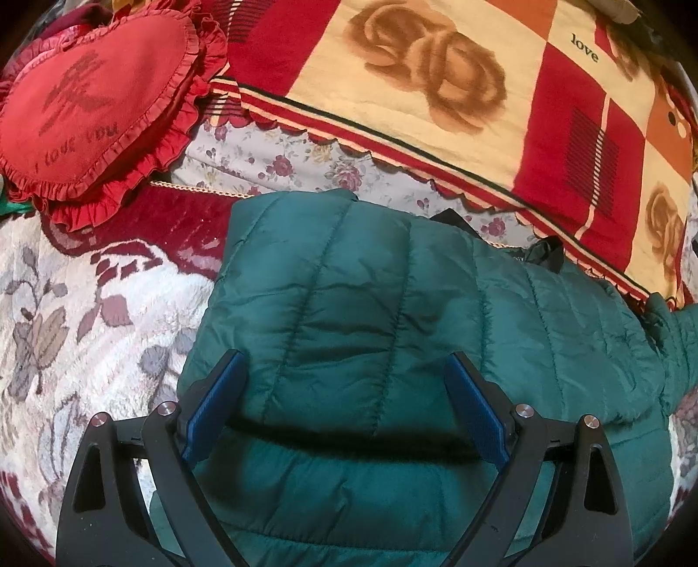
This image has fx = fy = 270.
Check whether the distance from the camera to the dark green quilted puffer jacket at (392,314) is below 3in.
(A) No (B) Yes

(A)

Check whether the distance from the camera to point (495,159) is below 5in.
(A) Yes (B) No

(B)

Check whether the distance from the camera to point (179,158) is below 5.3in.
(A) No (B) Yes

(A)

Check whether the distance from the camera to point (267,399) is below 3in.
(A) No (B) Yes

(A)

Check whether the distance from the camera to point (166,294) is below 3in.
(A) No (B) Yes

(A)

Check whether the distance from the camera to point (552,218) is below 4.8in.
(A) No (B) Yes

(A)

